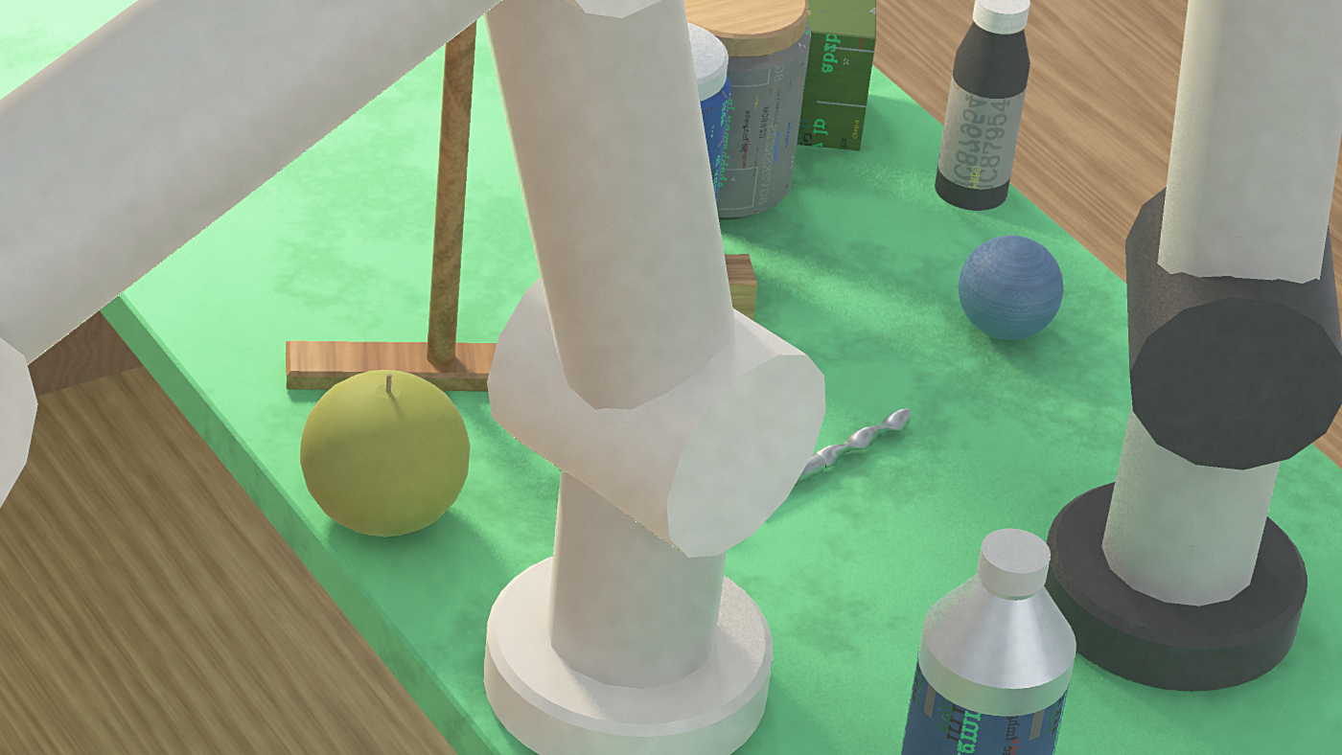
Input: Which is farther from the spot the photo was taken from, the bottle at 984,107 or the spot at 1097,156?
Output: Probably the spot at 1097,156.
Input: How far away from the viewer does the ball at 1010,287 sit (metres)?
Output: The depth is 1.9 metres.
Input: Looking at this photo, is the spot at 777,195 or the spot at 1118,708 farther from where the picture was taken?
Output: Probably the spot at 777,195.
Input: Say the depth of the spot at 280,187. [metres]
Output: 2.0 metres.
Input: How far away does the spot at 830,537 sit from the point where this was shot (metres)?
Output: The spot at 830,537 sits about 1.8 metres away.
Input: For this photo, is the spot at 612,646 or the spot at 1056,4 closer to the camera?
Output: The spot at 612,646, by the look of it.
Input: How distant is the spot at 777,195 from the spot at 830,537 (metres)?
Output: I'd say 0.3 metres.
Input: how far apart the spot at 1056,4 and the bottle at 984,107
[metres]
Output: roughly 1.7 metres
